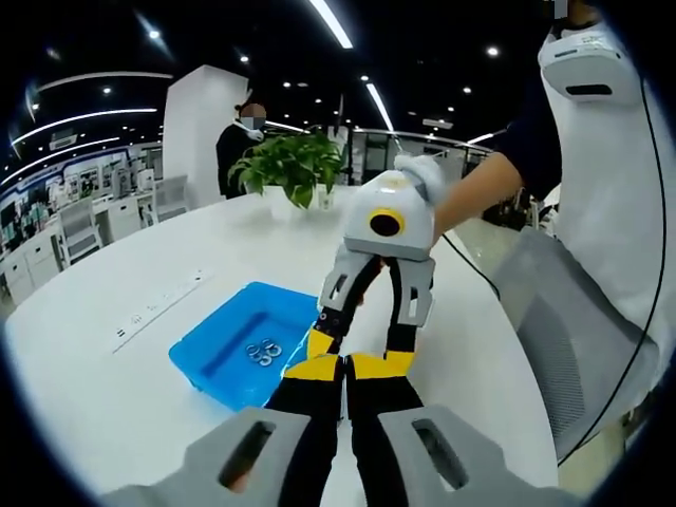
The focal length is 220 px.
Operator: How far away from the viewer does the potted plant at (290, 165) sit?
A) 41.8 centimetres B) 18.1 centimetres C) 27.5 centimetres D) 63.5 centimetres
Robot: D
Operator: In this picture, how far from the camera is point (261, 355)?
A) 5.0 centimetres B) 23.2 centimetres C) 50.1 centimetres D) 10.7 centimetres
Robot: B
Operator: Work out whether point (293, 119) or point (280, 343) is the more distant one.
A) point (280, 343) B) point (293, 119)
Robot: B
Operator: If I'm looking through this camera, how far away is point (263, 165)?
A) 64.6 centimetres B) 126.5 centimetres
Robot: A
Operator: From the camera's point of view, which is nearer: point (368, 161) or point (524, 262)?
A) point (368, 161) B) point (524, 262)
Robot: B
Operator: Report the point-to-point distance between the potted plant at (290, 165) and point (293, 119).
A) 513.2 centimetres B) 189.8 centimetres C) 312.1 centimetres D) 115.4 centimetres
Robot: A
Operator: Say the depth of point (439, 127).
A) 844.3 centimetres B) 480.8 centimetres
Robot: B
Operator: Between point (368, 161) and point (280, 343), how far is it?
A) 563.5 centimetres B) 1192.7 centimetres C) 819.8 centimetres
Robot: A
